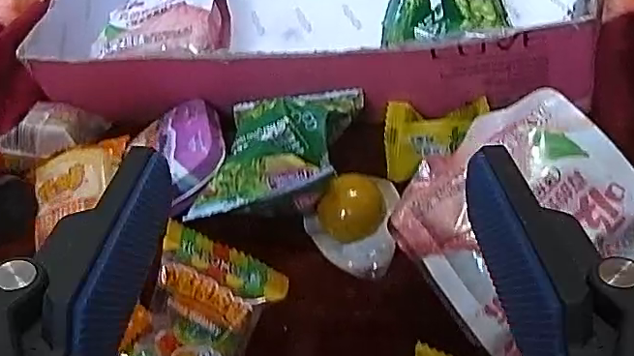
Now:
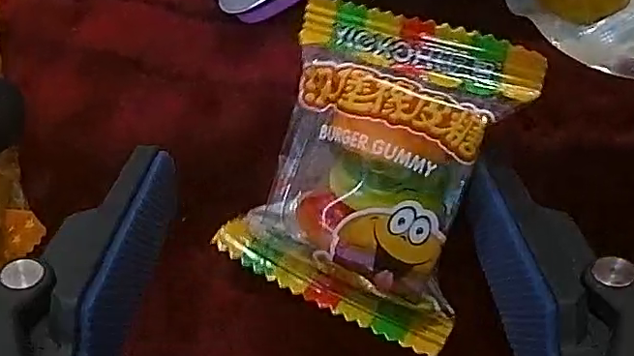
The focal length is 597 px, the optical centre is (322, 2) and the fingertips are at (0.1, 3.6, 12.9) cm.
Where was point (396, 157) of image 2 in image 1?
[201, 322]
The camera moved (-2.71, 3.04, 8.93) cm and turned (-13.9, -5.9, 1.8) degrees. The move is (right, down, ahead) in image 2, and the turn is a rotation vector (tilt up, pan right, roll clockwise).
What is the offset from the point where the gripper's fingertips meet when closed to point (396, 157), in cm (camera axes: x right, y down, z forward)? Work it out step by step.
Match in image 1: (201, 322)
Lens distortion: too large to triangulate
Estimated depth ≈ 10.0 cm
Right of the camera = (x - centre x) * depth / focal length = (396 - 322) * 10.0 / 597 = 1.2 cm
Down from the camera = (y - centre y) * depth / focal length = (157 - 2) * 10.0 / 597 = 2.6 cm
Offset = (right, down, depth) - fingertips = (1.2, 2.6, 10.0) - (0.1, 3.6, 12.9) = (1.1, -1.0, -2.9) cm
Is that point where the fingertips would close? maybe
